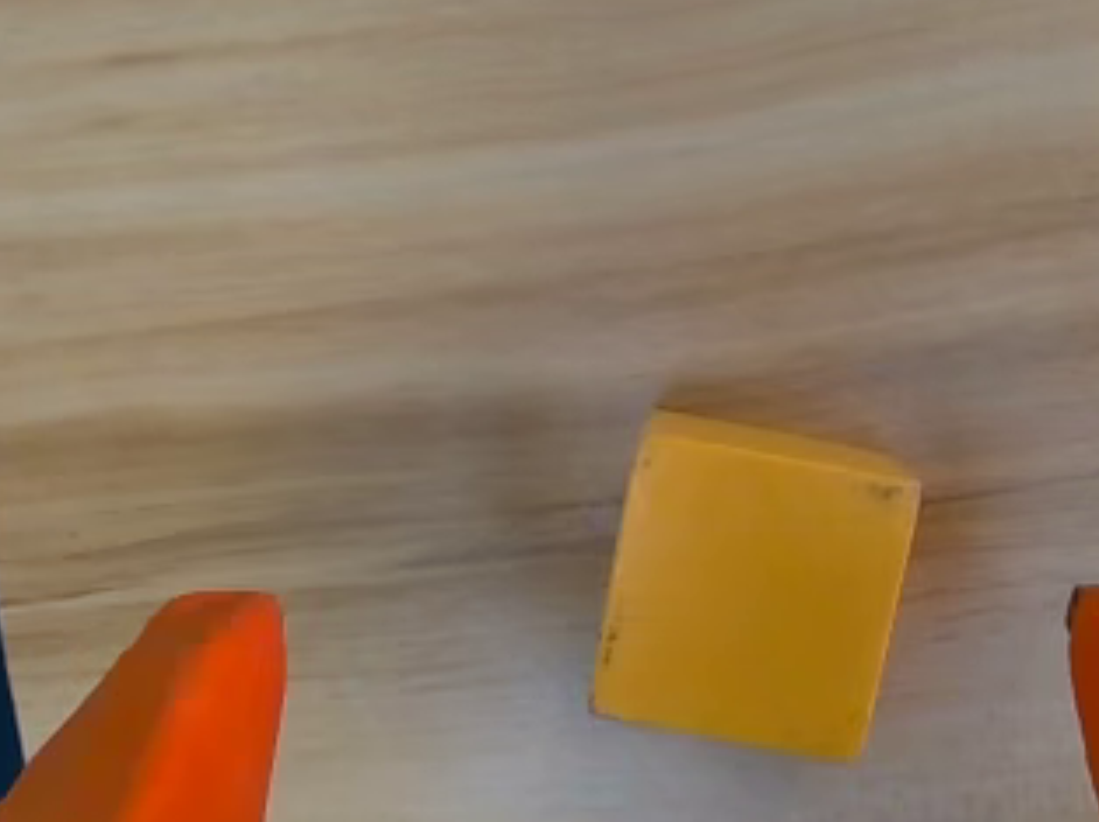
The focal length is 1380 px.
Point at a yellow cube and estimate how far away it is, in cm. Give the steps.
Pixel: (768, 540)
Edge pixels: (618, 560), (892, 614)
Apparent size = sqrt((892 - 618)^2 + (614 - 560)^2) = 279 px
Physical size ≈ 3.8 cm
Depth = focal length * physical size / apparent size = 1380 * 3.8 / 279 = 18.8 cm
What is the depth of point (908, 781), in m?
0.23
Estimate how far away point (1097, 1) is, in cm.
20.5
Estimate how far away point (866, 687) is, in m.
0.19
